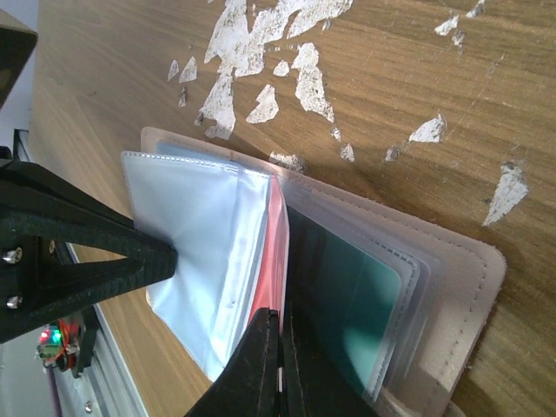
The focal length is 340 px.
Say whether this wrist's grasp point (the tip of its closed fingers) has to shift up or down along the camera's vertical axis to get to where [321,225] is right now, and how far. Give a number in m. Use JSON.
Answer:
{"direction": "up", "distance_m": 0.028}

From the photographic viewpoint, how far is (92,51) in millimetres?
275

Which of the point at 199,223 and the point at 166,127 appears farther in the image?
the point at 166,127

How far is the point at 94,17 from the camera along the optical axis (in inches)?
10.65

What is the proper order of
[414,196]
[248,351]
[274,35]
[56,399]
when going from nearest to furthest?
1. [248,351]
2. [414,196]
3. [274,35]
4. [56,399]

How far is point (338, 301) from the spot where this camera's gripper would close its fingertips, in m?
0.020

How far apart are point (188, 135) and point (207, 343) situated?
0.332 feet

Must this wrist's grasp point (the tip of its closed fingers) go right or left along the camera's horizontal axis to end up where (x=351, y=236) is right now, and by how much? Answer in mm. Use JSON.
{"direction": "right", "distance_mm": 21}

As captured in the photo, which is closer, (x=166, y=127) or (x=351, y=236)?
(x=351, y=236)

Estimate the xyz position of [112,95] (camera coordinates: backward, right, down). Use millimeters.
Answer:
(-245, -121, -83)

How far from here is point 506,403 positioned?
0.077 meters

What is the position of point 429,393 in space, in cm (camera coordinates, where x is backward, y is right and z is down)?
(-8.8, 3.9, 4.8)

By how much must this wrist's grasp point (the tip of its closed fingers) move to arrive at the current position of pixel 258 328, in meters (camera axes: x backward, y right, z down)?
(0.017, -0.005, -0.006)

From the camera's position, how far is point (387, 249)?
0.309 ft

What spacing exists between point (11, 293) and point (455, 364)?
16.0 cm

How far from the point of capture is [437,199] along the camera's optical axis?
0.287 feet

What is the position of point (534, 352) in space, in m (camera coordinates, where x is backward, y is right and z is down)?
(-0.073, 0.056, 0.031)

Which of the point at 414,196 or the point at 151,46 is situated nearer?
the point at 414,196

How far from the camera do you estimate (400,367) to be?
3.67 inches

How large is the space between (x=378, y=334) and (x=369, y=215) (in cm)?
3.4

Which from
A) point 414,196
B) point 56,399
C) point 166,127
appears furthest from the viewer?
point 56,399

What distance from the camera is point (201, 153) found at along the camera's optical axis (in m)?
0.156

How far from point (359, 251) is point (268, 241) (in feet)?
0.119

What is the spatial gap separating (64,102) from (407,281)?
1.228ft

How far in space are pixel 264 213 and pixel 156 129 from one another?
0.348 ft

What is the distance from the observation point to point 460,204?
0.084 metres

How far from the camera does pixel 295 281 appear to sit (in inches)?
4.65
